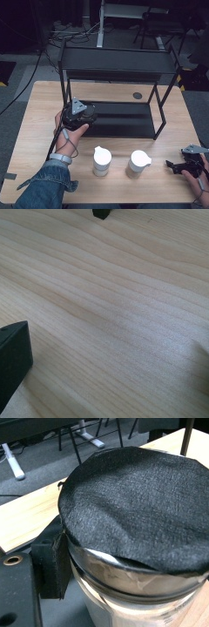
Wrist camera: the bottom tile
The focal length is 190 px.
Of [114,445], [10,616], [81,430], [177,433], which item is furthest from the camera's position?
[81,430]

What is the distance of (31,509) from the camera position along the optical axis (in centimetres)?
37.7

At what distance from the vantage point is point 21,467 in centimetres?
174.5

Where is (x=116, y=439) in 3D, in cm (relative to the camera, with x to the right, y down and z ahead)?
(12.4, -85.3, 192.2)

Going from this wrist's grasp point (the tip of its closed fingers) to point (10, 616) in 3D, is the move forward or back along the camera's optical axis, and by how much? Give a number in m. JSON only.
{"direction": "back", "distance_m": 0.061}

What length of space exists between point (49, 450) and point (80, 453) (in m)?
0.353

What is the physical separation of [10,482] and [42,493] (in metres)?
1.357

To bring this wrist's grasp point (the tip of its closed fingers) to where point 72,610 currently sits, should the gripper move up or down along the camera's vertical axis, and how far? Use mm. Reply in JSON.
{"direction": "down", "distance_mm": 97}

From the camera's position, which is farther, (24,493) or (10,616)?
(24,493)

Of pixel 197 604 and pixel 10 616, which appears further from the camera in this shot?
pixel 197 604

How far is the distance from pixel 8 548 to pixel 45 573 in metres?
0.274

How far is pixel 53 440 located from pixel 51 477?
723 millimetres

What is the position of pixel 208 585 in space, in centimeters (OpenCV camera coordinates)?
(13.6, 8.3, 23.6)

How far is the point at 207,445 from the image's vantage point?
479 mm

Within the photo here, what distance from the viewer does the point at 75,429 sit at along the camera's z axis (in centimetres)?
191.8

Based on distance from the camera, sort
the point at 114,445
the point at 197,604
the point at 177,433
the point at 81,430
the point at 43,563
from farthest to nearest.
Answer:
the point at 81,430 → the point at 114,445 → the point at 177,433 → the point at 197,604 → the point at 43,563

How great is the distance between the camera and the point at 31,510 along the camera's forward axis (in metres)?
0.375

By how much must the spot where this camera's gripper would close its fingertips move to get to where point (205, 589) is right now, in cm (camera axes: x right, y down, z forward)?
(11.1, 8.0, 12.2)

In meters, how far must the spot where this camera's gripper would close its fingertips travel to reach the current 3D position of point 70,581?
0.168

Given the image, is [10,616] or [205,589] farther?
[205,589]

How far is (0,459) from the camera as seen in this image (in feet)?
6.130

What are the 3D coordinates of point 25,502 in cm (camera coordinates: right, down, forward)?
(-15.8, -4.0, 39.4)

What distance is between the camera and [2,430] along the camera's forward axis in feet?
0.595

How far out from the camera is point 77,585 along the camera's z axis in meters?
0.245

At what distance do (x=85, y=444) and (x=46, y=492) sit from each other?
165.4 cm

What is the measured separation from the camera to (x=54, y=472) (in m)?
1.630
